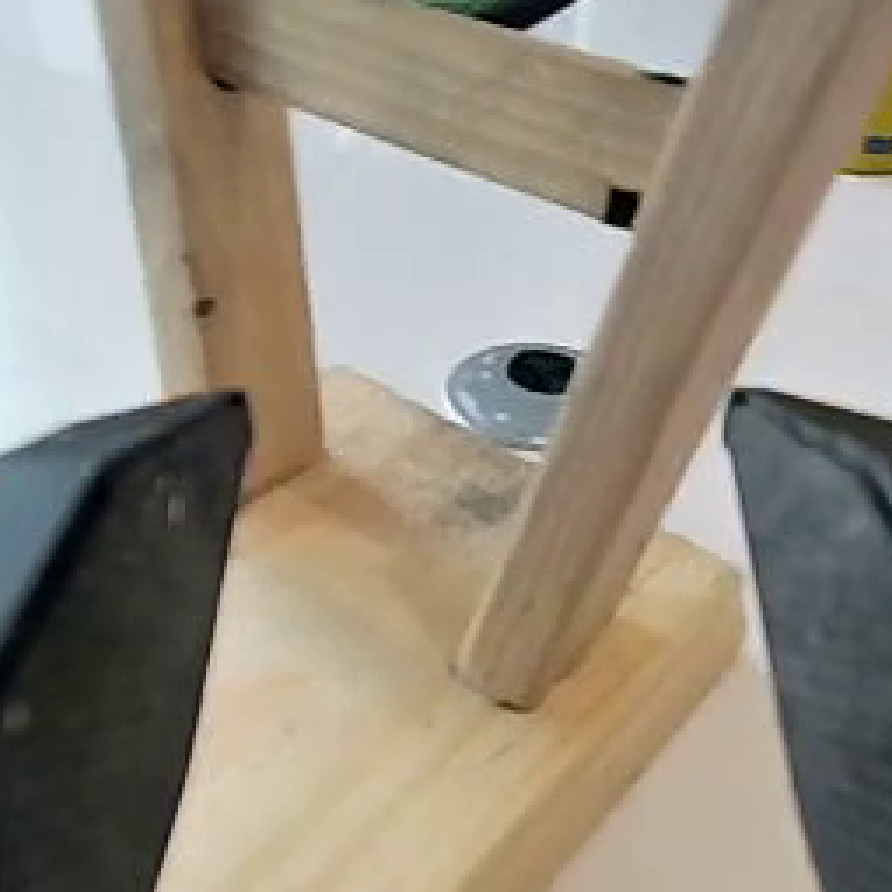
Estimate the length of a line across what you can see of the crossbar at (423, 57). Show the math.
True size ~ 2.4 cm
Endpoints: (394, 146), (441, 7)
Apparent size = sqrt((441 - 394)**2 + (146 - 7)**2) = 147 px
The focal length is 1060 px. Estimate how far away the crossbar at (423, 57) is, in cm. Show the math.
Depth = focal length * true size / apparent size = 1060 * 2.4 / 147 = 17.3 cm
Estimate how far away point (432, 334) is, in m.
0.371
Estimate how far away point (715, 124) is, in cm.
12.2
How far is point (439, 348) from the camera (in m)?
0.364
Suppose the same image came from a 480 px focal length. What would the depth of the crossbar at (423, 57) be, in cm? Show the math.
Depth = focal length * true size / apparent size = 480 * 2.4 / 147 = 7.8 cm
